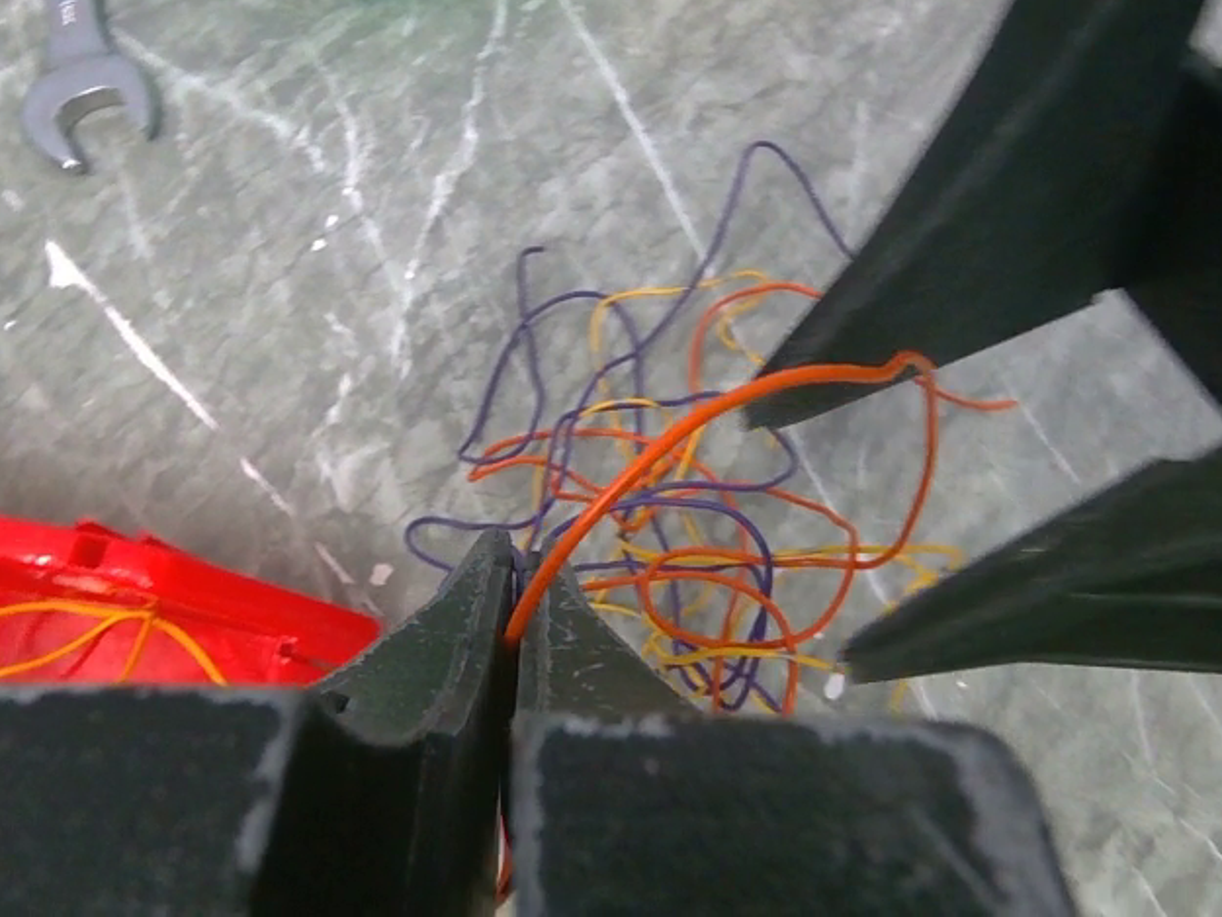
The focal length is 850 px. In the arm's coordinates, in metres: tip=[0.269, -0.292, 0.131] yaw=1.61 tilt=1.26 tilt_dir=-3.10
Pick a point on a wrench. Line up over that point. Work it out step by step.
Wrench: at (88, 81)
Going straight down, the gripper lands at: (544, 647)
Error right in the picture ≈ -0.175 m
Error up in the picture ≈ 0.205 m
Picture right, in the arm's axes = (cos(yaw), sin(yaw)) = (cos(1.61), sin(1.61)) = (-0.039, 0.999)
Picture up, in the arm's axes = (-sin(yaw), cos(yaw)) = (-0.999, -0.039)
Move = error right × picture right + error up × picture up = -0.175 × (-0.039, 0.999) + 0.205 × (-0.999, -0.039) = (-0.198, -0.183) m
Goal = tip + move = (0.269, -0.292) + (-0.198, -0.183) = (0.071, -0.475) m
Distance to move = √((-0.198)² + (-0.183)²) = 0.270 m
Lined up already (within 0.02 m)? 0.270 ≥ 0.02, so no
